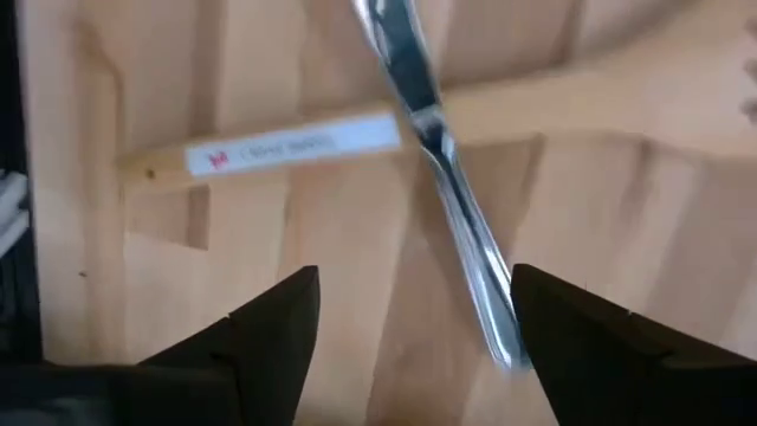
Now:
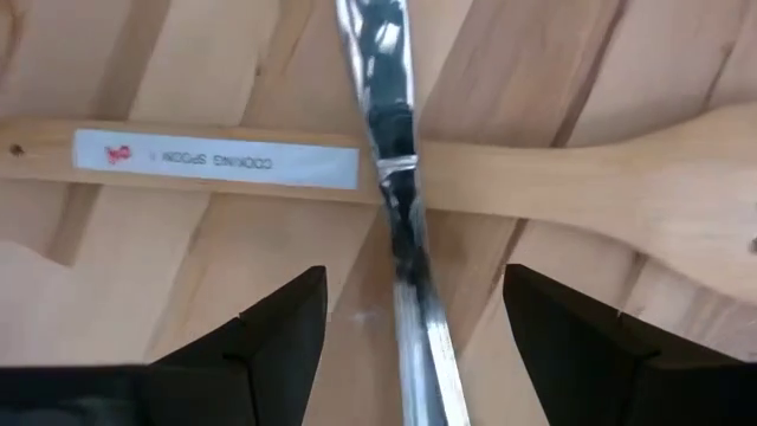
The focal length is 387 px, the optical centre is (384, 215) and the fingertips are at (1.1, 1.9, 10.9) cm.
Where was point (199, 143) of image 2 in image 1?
[273, 137]
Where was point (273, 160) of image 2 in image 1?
[332, 135]
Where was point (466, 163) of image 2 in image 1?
[485, 100]
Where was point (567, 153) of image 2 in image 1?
[567, 70]
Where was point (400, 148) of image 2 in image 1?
[424, 100]
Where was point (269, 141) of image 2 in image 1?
[324, 122]
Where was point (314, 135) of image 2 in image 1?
[356, 107]
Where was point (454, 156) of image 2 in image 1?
[473, 96]
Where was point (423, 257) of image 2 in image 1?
[464, 186]
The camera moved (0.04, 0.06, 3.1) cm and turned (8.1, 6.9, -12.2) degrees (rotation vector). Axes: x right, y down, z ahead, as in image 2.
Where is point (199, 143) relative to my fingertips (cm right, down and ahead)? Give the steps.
In image 1: (273, 137)
Lens distortion: small
Without the rotation = (273, 137) rotated by (-8.1, -6.9, 12.2) degrees = (238, 163)
Shift in x = 238 − 199 = 39 px
Pixels from centre = 238 − 384 = -146 px
Depth = (focal length × move right − pixels from centre × move ahead) ÷ shift = (387 × 0.04 − (-146) × 3.1) ÷ 39 = (15.48 − (-452.6)) ÷ 39 = 468.08 ÷ 39 = 12.0 cm
Right of the camera = (x − centre x) × depth ÷ focal length = (199 − 384) × 12.0 ÷ 387 = -5.7 cm
Down from the camera = (y − centre y) × depth ÷ focal length = (143 − 215) × 12.0 ÷ 387 = -2.2 cm
Offset = (right, down, depth) − fingertips = (-5.7, -2.2, 12.0) − (1.1, 1.9, 10.9) = (-6.8, -4.1, 1.1) cm
Is that point where the fingertips would close? no
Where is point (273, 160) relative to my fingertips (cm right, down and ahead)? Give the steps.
In image 1: (332, 135)
Lens distortion: small
Without the rotation = (332, 135) rotated by (-8.1, -6.9, 12.2) degrees = (298, 175)
Shift in x = 298 − 273 = 25 px
Pixels from centre = 298 − 384 = -86 px
Depth = (focal length × move right − pixels from centre × move ahead) ÷ shift = (387 × 0.04 − (-86) × 3.1) ÷ 25 = (15.48 − (-266.6)) ÷ 25 = 282.08 ÷ 25 = 11.3 cm
Right of the camera = (x − centre x) × depth ÷ focal length = (273 − 384) × 11.3 ÷ 387 = -3.2 cm
Down from the camera = (y − centre y) × depth ÷ focal length = (160 − 215) × 11.3 ÷ 387 = -1.6 cm
Offset = (right, down, depth) − fingertips = (-3.2, -1.6, 11.3) − (1.1, 1.9, 10.9) = (-4.3, -3.5, 0.4) cm
Is that point where the fingertips would close? no
